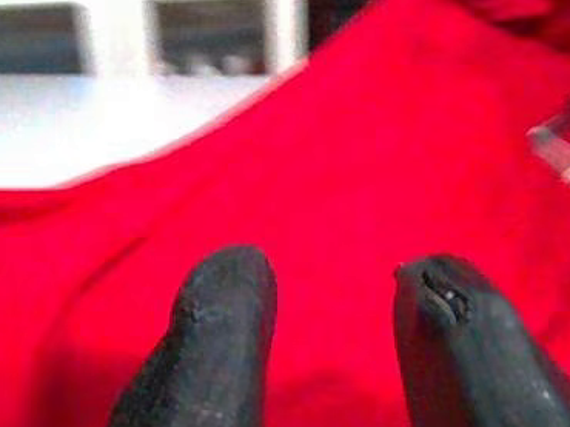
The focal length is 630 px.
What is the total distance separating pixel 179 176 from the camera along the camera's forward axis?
35.5 centimetres

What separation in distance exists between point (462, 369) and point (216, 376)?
2.7cm

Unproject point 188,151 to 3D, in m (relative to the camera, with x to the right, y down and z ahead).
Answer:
(-0.057, -0.036, 0.368)

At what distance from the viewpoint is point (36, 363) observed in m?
0.246

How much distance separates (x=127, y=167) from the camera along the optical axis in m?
0.362

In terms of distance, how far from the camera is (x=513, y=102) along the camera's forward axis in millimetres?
392

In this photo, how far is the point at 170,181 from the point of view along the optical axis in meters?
0.352

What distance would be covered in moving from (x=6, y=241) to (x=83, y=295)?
75mm

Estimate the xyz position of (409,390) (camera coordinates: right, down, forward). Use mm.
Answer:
(18, 26, 89)

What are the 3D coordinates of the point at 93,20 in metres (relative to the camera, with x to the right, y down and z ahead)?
(-0.363, -0.363, 1.190)

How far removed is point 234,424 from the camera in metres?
0.061

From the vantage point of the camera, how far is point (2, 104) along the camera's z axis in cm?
77.8

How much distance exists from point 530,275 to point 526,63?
0.582 feet

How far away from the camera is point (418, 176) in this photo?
34.8 centimetres

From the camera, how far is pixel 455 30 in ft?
1.424
